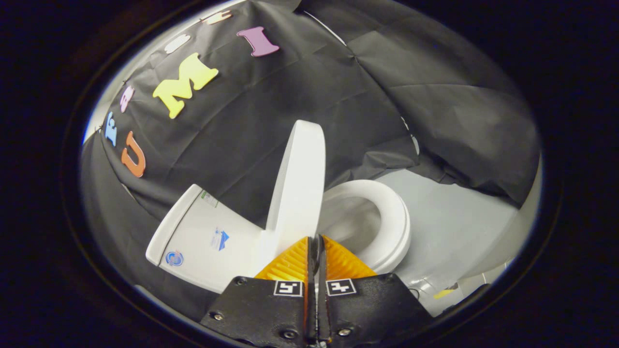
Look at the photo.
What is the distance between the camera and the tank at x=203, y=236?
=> 12.3 in
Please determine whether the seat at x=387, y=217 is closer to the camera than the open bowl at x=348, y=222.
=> Yes
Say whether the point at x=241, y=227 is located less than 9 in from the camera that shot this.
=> No
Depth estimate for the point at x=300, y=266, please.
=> 3.6 in
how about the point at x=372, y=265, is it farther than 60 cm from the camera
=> No
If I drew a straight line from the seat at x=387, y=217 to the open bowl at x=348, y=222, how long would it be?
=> 7.5 in
